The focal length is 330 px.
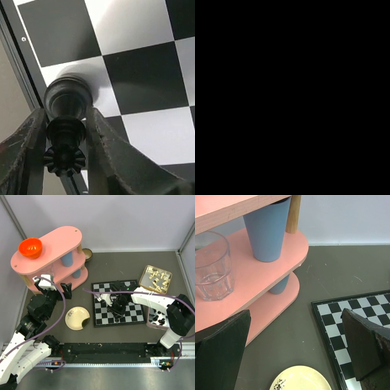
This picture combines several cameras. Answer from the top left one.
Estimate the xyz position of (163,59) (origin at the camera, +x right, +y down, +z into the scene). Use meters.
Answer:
(0.031, -0.018, 0.158)

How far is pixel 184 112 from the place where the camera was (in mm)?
170

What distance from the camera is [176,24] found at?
0.149m

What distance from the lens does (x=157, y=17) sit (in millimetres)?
149

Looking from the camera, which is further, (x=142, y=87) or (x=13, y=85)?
(x=13, y=85)

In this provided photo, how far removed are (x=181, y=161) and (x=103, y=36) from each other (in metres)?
0.081

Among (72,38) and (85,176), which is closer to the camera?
(72,38)

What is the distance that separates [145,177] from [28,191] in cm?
3.0

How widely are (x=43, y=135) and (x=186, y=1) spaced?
84 mm

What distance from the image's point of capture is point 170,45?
0.154 meters

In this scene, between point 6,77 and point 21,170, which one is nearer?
point 21,170

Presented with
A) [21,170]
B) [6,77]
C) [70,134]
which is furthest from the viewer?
[6,77]

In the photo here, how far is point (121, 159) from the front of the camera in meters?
0.091

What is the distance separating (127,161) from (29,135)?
0.034m

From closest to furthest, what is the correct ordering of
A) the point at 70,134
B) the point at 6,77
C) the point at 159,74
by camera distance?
the point at 70,134, the point at 159,74, the point at 6,77

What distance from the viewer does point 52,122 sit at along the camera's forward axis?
0.480 ft

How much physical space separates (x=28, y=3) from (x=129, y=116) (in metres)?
0.079

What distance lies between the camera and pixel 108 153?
0.312ft

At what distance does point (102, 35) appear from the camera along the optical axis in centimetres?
15.8

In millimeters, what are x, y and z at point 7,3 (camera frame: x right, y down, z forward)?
(-46, -47, 161)

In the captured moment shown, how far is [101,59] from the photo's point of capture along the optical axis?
0.165 metres

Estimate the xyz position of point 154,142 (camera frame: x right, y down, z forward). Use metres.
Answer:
(0.030, 0.024, 0.184)

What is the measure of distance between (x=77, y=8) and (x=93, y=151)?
3.00 inches
